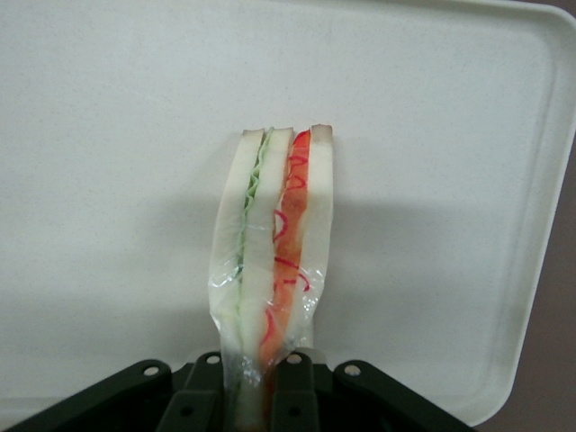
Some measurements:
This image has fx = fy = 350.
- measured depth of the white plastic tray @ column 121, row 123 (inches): 7.3
